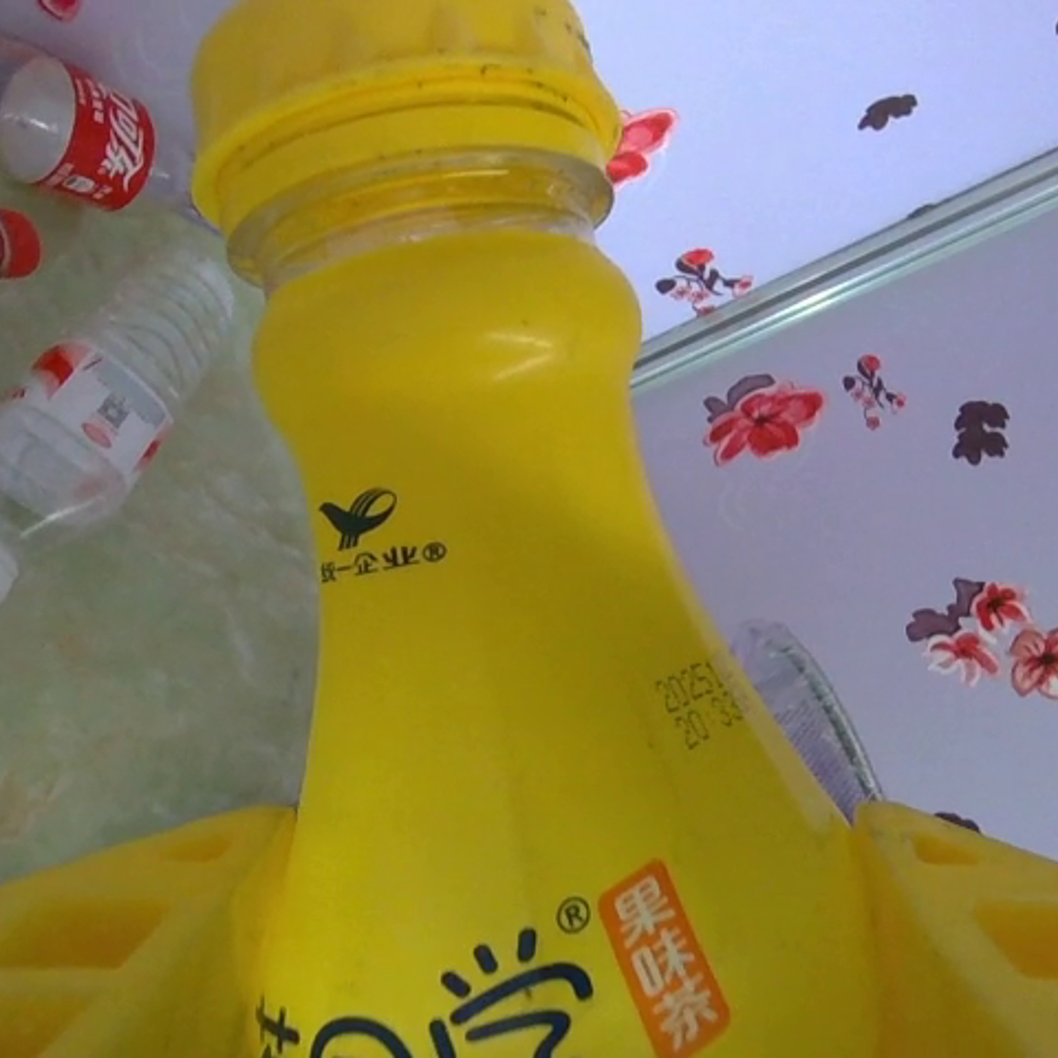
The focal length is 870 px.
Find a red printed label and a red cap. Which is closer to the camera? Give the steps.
Red printed label: pixel (104, 166), depth ≈ 43.8 cm
Red cap: pixel (7, 252), depth ≈ 38.1 cm
Compare the depths: 38.1 < 43.8
Closer: red cap
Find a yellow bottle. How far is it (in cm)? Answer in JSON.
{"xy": [569, 849], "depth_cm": 7.2}
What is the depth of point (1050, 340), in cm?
72.3
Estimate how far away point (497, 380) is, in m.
0.080
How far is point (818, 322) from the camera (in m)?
0.824
